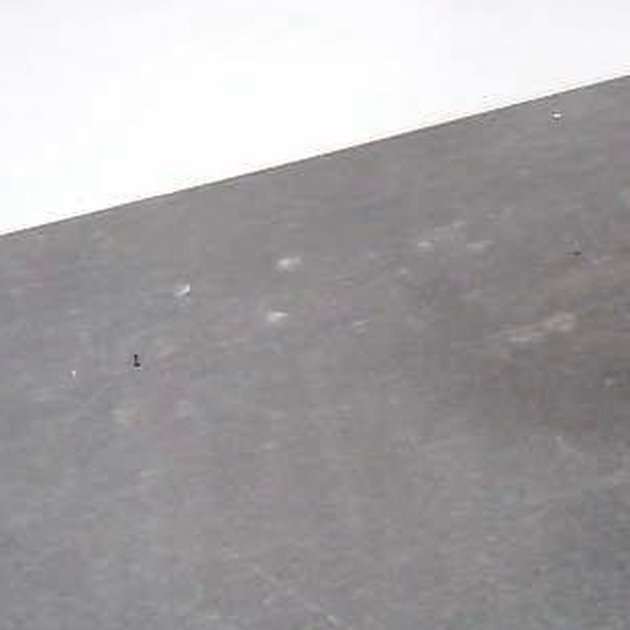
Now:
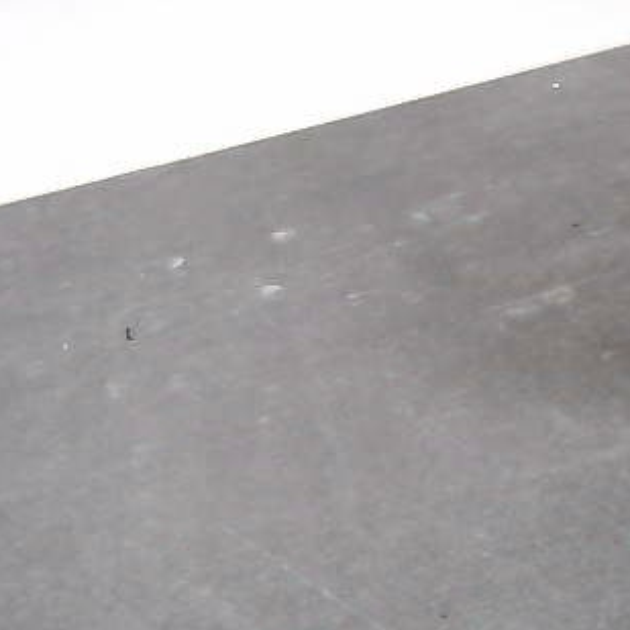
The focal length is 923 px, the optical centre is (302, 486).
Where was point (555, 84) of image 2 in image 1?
[557, 114]
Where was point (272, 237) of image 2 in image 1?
[277, 265]
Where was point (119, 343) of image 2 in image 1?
[126, 369]
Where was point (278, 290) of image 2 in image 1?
[283, 317]
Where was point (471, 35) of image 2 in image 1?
[474, 66]
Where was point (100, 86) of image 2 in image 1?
[109, 117]
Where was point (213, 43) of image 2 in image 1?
[220, 75]
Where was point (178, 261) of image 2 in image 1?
[184, 289]
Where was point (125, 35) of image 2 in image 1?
[134, 67]
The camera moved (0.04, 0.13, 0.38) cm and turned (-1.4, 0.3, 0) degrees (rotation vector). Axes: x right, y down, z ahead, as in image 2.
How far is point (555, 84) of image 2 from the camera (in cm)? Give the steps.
Same point in image 1: (557, 114)
Lens distortion: small
With the camera's turn undone = (557, 114) rotated by (1.4, -0.3, 0) degrees = (554, 88)
Parallax in y = 88 - 84 = 4 px, too small to triangulate
Depth ≈ 63.7 cm
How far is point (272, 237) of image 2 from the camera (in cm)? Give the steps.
Same point in image 1: (277, 265)
Lens distortion: small
With the camera's turn undone = (277, 265) rotated by (1.4, -0.3, 0) degrees = (272, 241)
Parallax in y = 241 - 237 = 4 px, too small to triangulate
Depth ≈ 53.0 cm
